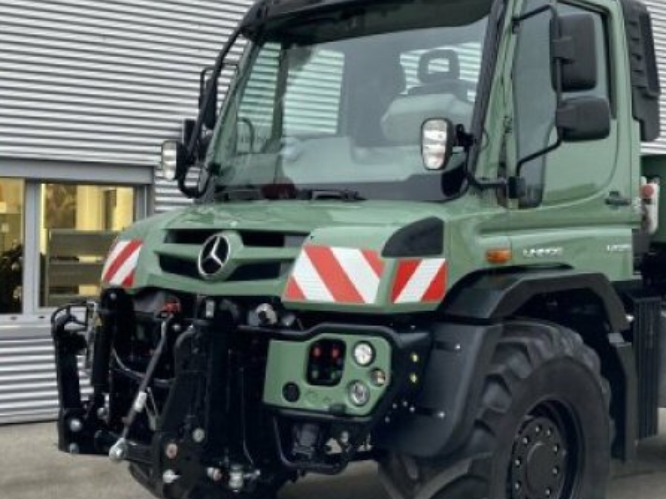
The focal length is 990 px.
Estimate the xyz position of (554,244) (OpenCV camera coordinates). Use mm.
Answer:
(1011, -24, 4512)

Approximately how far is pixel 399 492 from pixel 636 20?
298cm

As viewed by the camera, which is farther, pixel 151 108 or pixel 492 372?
pixel 151 108

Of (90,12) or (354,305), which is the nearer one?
(354,305)

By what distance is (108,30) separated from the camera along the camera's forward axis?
854 centimetres

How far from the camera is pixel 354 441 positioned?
367cm

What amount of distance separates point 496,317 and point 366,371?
653 millimetres

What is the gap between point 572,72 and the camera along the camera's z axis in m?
4.20

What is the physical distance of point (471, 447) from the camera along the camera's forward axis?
382 centimetres

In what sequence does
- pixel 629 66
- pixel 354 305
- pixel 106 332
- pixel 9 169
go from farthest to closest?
pixel 9 169 > pixel 629 66 > pixel 106 332 > pixel 354 305

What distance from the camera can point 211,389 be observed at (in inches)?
151

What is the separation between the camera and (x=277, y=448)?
3977 mm

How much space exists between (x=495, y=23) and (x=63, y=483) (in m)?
3.95

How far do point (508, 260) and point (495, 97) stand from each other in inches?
27.3

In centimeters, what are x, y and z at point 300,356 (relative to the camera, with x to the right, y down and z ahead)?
(-12, 40, 375)

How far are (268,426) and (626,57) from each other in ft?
9.07

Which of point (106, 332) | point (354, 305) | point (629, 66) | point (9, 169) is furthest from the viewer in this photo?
point (9, 169)

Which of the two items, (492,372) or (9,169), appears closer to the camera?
(492,372)

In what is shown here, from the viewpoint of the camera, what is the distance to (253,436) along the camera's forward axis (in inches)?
157

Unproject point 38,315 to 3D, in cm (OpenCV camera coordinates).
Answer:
(-249, 56, 837)

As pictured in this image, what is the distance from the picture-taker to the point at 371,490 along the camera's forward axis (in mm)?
6052

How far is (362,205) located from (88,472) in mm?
3362

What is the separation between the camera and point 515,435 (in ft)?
13.3
